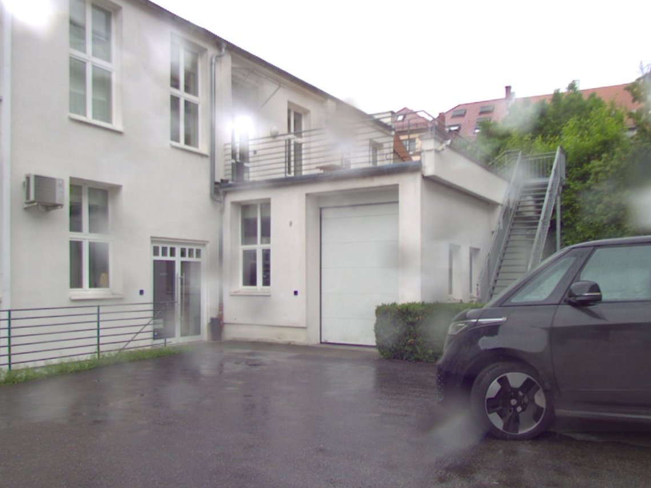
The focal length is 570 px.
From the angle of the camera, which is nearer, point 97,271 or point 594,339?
point 594,339

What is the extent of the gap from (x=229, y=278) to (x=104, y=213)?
3.55 m

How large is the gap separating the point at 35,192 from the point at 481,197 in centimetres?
1119

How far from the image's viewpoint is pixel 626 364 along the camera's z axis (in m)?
4.97

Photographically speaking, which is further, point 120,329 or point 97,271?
point 97,271

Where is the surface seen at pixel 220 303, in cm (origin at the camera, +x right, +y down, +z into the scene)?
(-284, 156, 1512)

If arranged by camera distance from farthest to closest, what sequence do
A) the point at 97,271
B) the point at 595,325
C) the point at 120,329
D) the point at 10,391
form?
the point at 97,271 > the point at 120,329 > the point at 10,391 > the point at 595,325

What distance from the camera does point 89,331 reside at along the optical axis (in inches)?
456

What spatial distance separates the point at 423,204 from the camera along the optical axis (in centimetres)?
1245

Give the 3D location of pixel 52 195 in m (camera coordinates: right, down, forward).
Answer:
(-5.19, -0.90, 10.60)

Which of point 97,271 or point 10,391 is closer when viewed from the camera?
point 10,391

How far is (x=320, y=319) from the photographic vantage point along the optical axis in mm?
14238

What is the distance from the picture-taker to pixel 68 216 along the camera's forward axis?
11297 millimetres

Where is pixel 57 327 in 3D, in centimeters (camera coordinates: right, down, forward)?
(-530, 161, 1094)

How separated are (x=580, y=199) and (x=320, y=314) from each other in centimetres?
1193

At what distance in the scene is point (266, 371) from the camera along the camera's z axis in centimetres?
1416

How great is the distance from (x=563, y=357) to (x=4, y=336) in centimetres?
927

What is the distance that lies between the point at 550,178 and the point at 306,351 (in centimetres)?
1093

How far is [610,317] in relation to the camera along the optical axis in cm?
517

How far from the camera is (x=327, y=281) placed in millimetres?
14324

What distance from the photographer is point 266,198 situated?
47.7ft

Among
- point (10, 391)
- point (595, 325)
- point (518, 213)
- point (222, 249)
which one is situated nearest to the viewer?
point (595, 325)

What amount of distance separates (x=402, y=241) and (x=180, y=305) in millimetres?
5753
